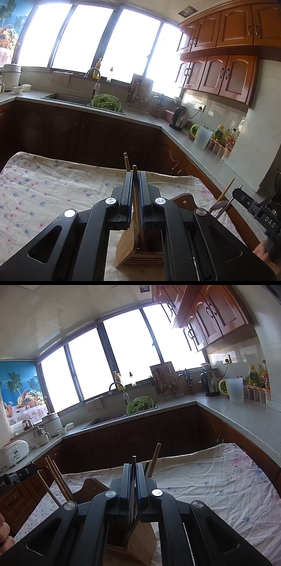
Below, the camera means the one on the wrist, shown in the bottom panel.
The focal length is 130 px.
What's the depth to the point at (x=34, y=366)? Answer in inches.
~65.3 inches

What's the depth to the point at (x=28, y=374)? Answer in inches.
~60.1 inches

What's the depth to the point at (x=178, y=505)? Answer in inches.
~2.8 inches

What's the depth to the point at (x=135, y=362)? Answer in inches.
~66.9 inches

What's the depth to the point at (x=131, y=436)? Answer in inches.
~48.1 inches

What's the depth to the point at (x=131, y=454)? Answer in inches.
~50.3 inches

